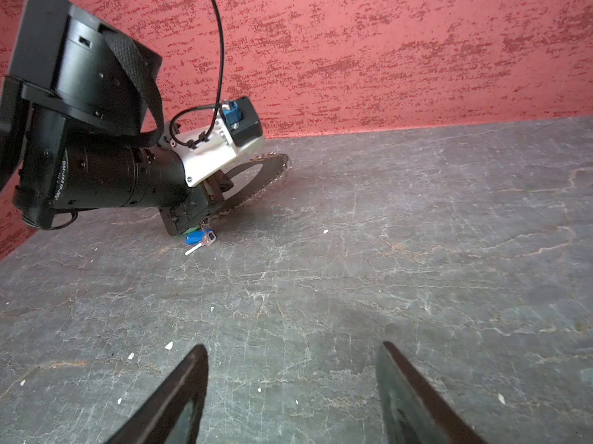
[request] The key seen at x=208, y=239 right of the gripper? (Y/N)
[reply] N
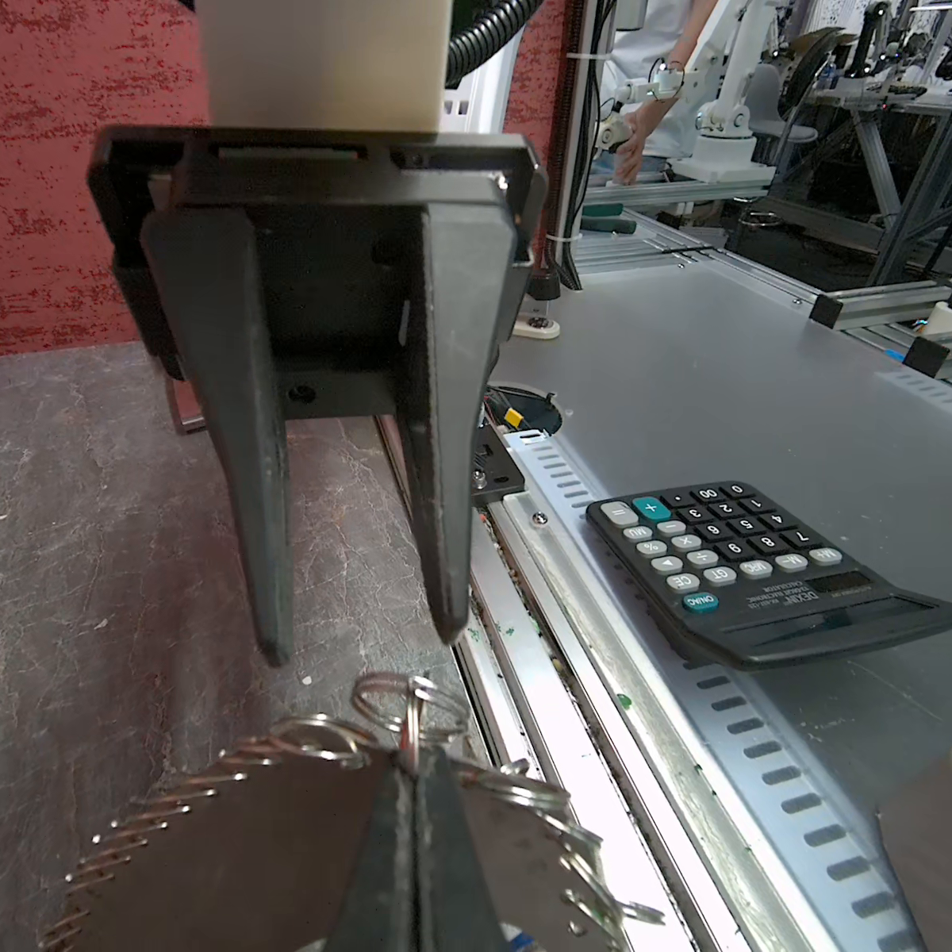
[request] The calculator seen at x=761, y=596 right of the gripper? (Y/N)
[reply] Y
